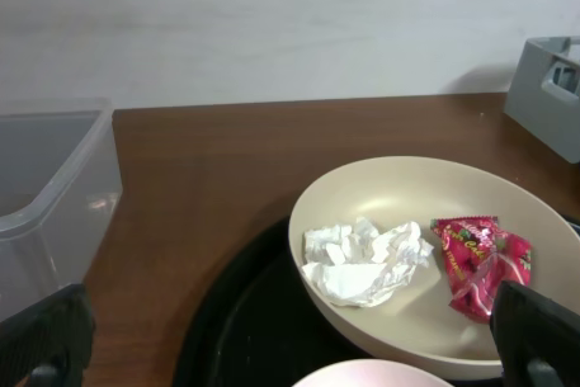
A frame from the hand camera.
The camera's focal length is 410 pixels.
[request] Lateral shift needed to align the end effector with the red snack wrapper? [centimeters] Reply in plain English.
[reply] Looks like 14.1 centimeters to the right.
[request] What is the depth value of the red snack wrapper? [centimeters] Reply in plain English.
[reply] Approximately 30.0 centimeters.
